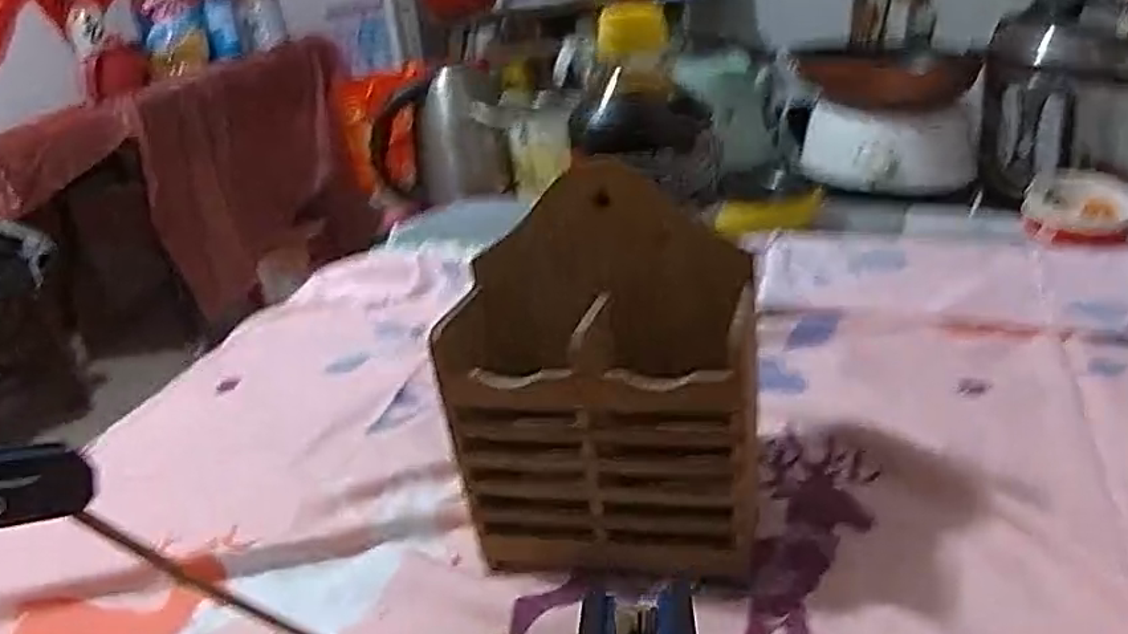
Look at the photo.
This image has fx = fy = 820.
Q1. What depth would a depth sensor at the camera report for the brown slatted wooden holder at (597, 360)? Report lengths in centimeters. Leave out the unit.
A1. 36.4

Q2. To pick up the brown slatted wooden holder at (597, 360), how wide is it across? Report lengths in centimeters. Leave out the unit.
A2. 14.7

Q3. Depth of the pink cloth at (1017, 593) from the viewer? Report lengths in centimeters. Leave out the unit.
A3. 35.6

